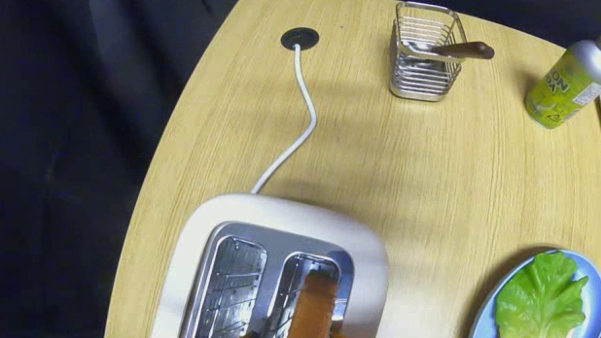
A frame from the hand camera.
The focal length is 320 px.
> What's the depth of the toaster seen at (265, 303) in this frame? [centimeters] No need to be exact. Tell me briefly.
The toaster seen at (265, 303) sits 16 cm from the camera.
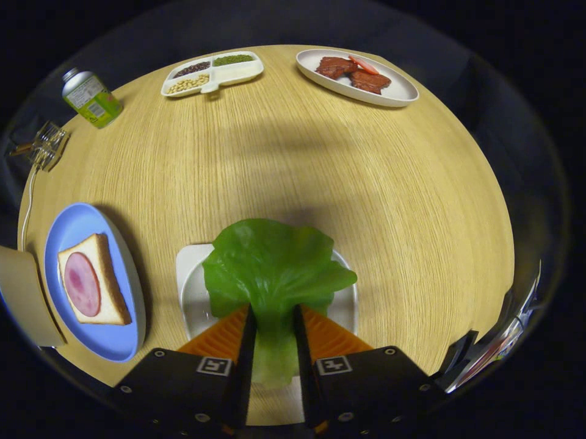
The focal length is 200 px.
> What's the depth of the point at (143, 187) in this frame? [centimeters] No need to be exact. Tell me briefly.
The point at (143, 187) sits 17 cm from the camera.
